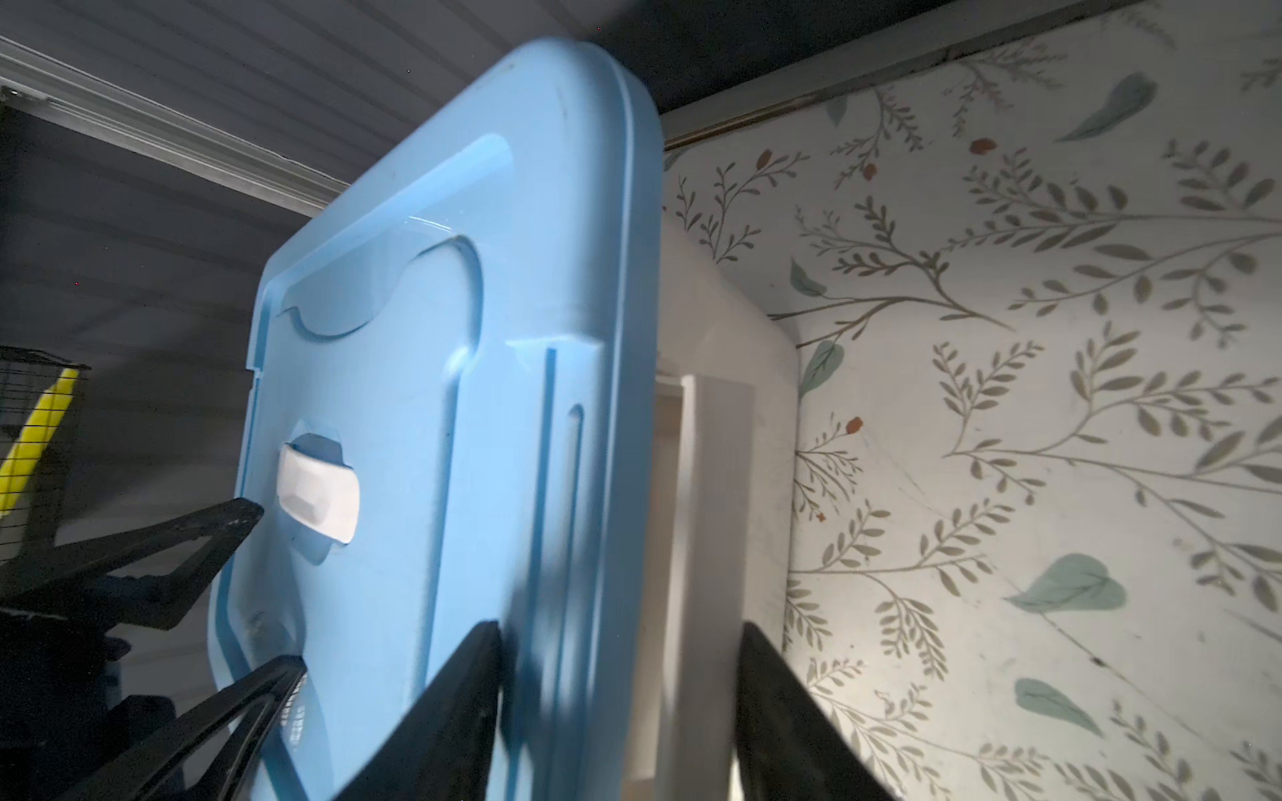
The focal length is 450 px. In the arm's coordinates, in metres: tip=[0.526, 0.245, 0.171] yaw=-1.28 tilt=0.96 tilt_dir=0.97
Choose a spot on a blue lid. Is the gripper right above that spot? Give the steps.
Blue lid: pixel (456, 310)
Spot straight below the gripper: (612, 646)
Gap right in the image ≈ -0.041 m
Gap up in the image ≈ 0.076 m
Image right, in the arm's axes = (cos(yaw), sin(yaw)) = (cos(-1.28), sin(-1.28)) = (0.287, -0.958)
Image up, in the arm's axes = (-sin(yaw), cos(yaw)) = (0.958, 0.287)
Move = gap right × image right + gap up × image up = -0.041 × (0.287, -0.958) + 0.076 × (0.958, 0.287) = (0.061, 0.061) m
Goal = tip + move = (0.526, 0.245) + (0.061, 0.061) = (0.587, 0.306) m
Length of the move = √(0.061² + 0.061²) = 0.086 m
Lined up (within 0.02 m)? 0.086 ≥ 0.02, so no
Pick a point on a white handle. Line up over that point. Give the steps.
White handle: pixel (318, 488)
Spot straight below the gripper: (612, 646)
Gap right in the image ≈ -0.138 m
Gap up in the image ≈ 0.033 m
Image right, in the arm's axes = (cos(yaw), sin(yaw)) = (cos(-1.28), sin(-1.28)) = (0.287, -0.958)
Image up, in the arm's axes = (-sin(yaw), cos(yaw)) = (0.958, 0.287)
Move = gap right × image right + gap up × image up = -0.138 × (0.287, -0.958) + 0.033 × (0.958, 0.287) = (-0.008, 0.142) m
Goal = tip + move = (0.526, 0.245) + (-0.008, 0.142) = (0.518, 0.387) m
Length of the move = √((-0.008)² + 0.142²) = 0.142 m
Lined up already (within 0.02 m)? 0.142 ≥ 0.02, so no
